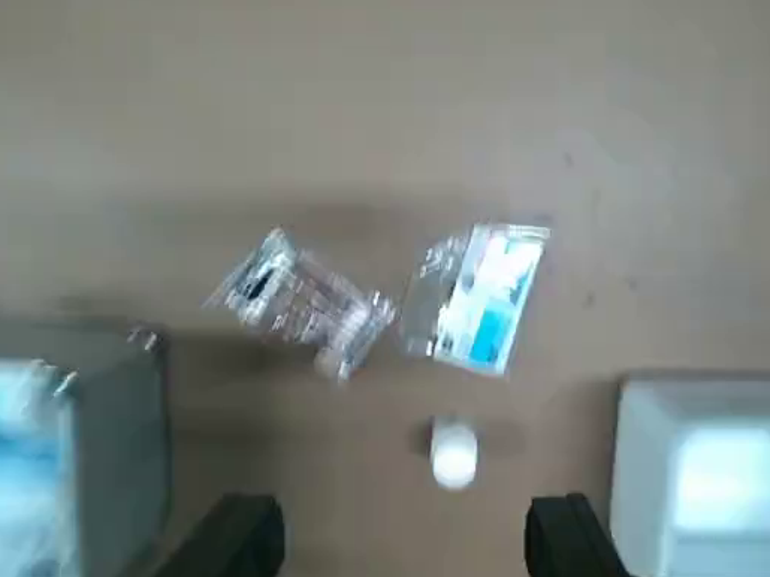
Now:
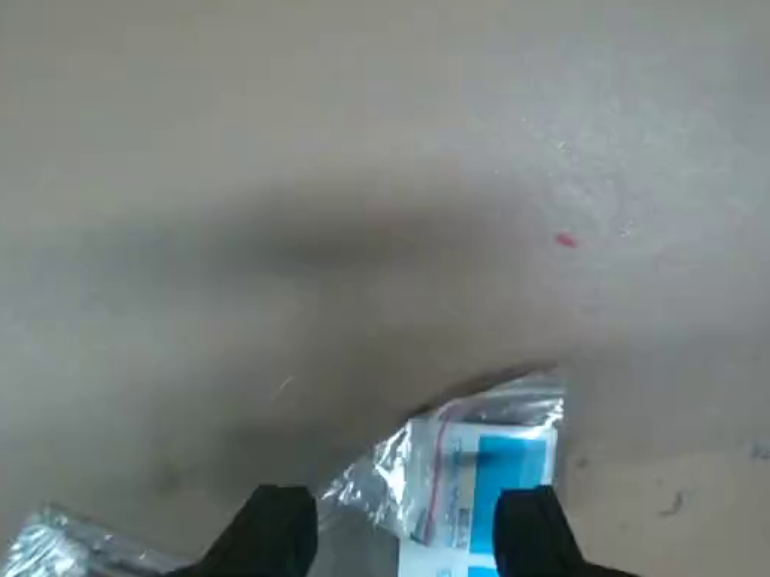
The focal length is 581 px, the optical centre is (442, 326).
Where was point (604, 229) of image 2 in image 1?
[582, 161]
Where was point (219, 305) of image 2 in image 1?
[402, 152]
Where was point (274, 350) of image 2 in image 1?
[421, 180]
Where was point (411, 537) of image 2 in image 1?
[461, 285]
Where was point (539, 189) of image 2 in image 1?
[559, 136]
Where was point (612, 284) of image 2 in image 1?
[580, 187]
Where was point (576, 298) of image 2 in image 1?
[563, 189]
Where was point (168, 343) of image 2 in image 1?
[373, 164]
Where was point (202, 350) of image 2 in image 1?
[388, 171]
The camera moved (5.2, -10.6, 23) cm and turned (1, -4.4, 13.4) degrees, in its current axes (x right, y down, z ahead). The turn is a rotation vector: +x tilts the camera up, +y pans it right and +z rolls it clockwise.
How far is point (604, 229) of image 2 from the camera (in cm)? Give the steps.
Same point in image 1: (582, 161)
Lens distortion: small
Without the rotation = (582, 161) rotated by (-1, 4.4, -13.4) degrees = (587, 135)
Disparity in y = 135 − 229 = -94 px
Pixels from centre = 135 − 326 = -191 px
Depth = (focal length × move down − pixels from centre × move ahead) / disparity = (581 × (-10.6) − (-191) × 23) / (-94) = (-6158.6 − (-4393)) / (-94) = -1765.6 / (-94) = 18.8 cm
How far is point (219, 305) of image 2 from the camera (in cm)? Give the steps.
Same point in image 1: (402, 152)
Lens distortion: small
Without the rotation = (402, 152) rotated by (-1, 4.4, -13.4) degrees = (409, 172)
Disparity in x = 409 − 219 = 190 px
Pixels from centre = 409 − 442 = -33 px
Depth = (focal length × move right − pixels from centre × move ahead) / disparity = (581 × 5.2 − (-33) × 23) / 190 = (3021.2 − (-759)) / 190 = 3780.2 / 190 = 19.9 cm
